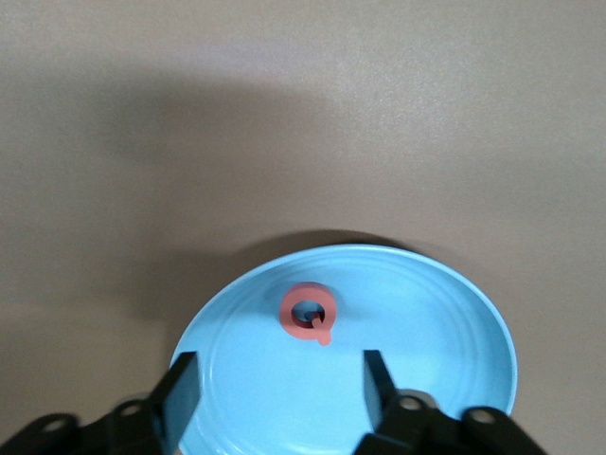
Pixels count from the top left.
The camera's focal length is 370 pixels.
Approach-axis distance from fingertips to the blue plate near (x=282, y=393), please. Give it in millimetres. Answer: 52
